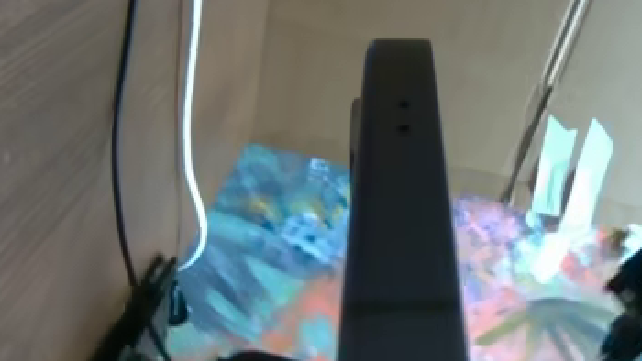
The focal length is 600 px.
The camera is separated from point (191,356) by 125.1 centimeters.
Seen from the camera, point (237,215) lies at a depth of 107.5 centimeters.
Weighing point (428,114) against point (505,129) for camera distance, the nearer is point (428,114).
